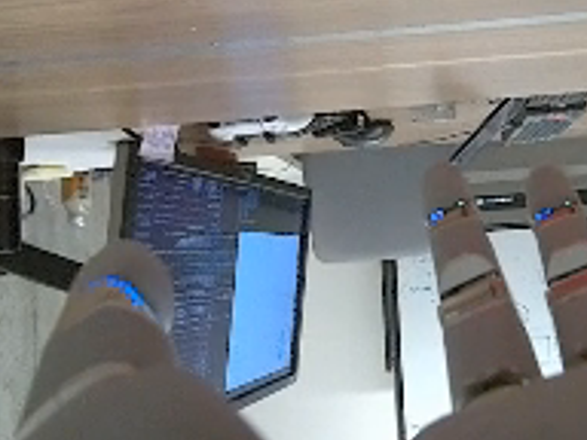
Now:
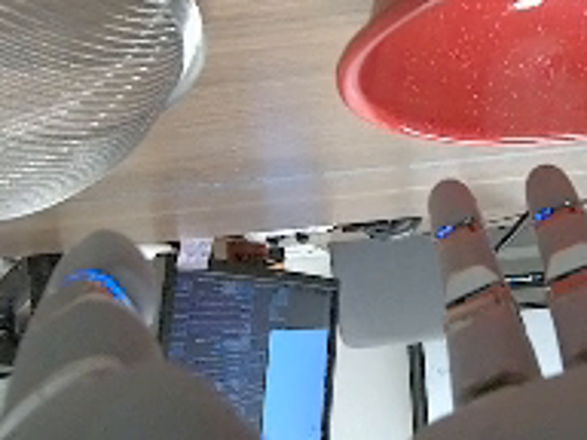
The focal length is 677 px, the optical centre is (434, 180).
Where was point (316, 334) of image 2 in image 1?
[286, 241]
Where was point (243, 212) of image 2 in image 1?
[204, 90]
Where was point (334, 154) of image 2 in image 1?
[295, 11]
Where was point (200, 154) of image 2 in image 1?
[152, 2]
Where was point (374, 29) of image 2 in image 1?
out of view
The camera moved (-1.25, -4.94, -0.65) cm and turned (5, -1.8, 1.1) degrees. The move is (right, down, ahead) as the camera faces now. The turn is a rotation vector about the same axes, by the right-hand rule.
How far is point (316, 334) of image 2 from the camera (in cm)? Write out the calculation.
In image 1: (286, 241)
Lens distortion: small, but non-square pixels can throw off triangulation
Estimated depth ≈ 134.3 cm
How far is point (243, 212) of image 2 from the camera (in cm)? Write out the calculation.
In image 1: (204, 90)
Lens distortion: small, but non-square pixels can throw off triangulation
Estimated depth ≈ 69.9 cm
